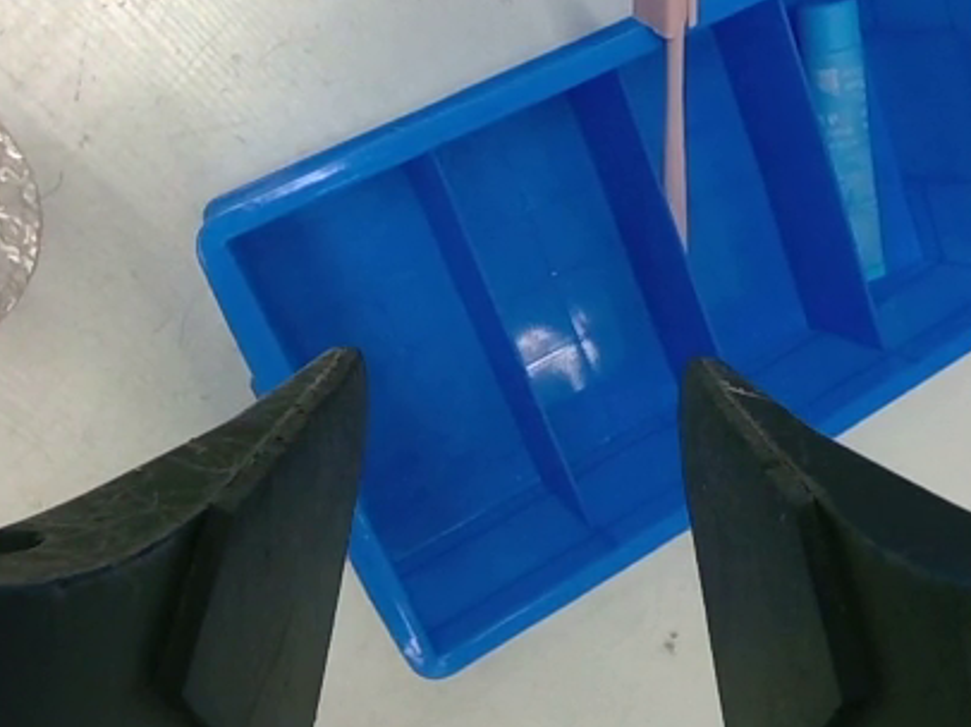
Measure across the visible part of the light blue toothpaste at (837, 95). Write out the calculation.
Actual span ≈ 12.4 cm
Edge pixels: (826, 3), (858, 264)
Apparent span = √((858 - 826)² + (264 - 3)²) = 263 px
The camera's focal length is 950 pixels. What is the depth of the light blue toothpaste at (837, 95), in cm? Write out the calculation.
Depth = focal length · actual span / apparent span = 950 · 12.4 / 263 = 44.8 cm
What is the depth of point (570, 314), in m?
0.449
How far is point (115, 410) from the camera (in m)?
0.386
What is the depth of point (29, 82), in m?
0.357
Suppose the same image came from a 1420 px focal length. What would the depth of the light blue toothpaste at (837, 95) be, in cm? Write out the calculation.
Depth = focal length · actual span / apparent span = 1420 · 12.4 / 263 = 67.0 cm
